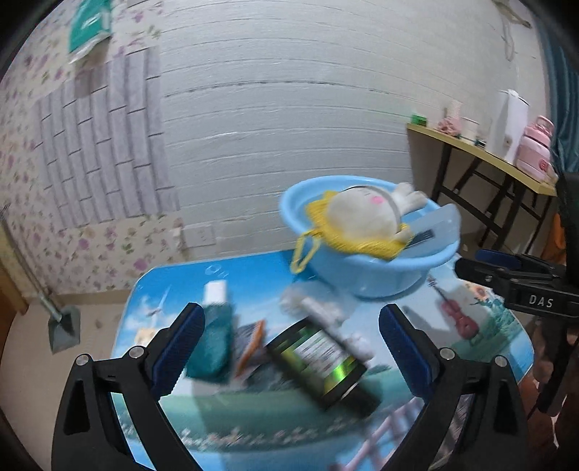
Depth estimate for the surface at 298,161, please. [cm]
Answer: 71.8 centimetres
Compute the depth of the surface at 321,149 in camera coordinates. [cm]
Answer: 71.1 centimetres
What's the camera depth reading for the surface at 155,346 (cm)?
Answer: 6.7 centimetres
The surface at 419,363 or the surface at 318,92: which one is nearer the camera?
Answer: the surface at 419,363
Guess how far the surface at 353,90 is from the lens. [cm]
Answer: 60.2 centimetres
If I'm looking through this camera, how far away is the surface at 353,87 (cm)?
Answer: 59.3 centimetres
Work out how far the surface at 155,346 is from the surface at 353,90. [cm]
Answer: 81.3 centimetres
